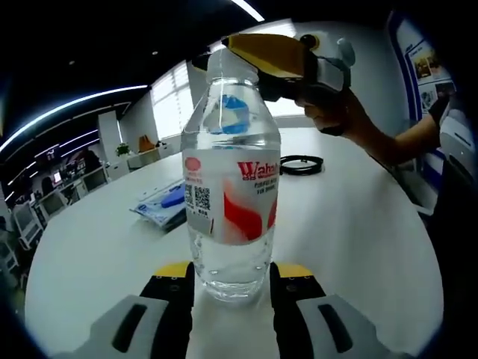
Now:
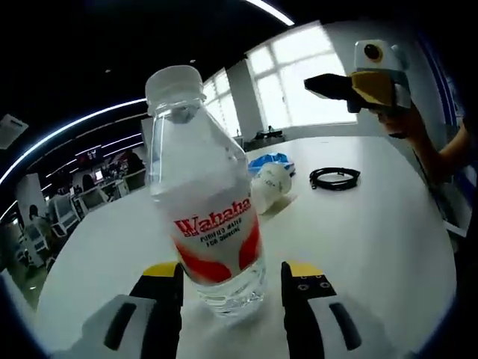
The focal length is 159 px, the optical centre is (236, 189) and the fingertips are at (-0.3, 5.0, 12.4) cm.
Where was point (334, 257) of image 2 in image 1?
[308, 242]
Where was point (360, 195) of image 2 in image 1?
[325, 179]
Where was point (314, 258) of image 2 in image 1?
[290, 247]
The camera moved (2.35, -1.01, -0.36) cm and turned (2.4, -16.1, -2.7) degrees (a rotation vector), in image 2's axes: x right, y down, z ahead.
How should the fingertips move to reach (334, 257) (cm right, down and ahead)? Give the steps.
In image 1: (308, 242)
Lens distortion: too large to triangulate
Estimated depth ≈ 13.9 cm
Right of the camera ≈ 10.9 cm
Down from the camera ≈ 7.6 cm
Offset = (right, down, depth) − fingertips = (10.9, 7.6, 13.9) − (-0.3, 5.0, 12.4) = (11.2, 2.6, 1.5) cm
Would the fingertips close on that exact spot? no
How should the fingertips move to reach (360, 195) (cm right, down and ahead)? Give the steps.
In image 1: (325, 179)
Lens distortion: too large to triangulate
Estimated depth ≈ 23.7 cm
Right of the camera ≈ 23.9 cm
Down from the camera ≈ 1.2 cm
Offset = (right, down, depth) − fingertips = (23.9, 1.2, 23.7) − (-0.3, 5.0, 12.4) = (24.2, -3.8, 11.3) cm
Would the fingertips close on that exact spot? no
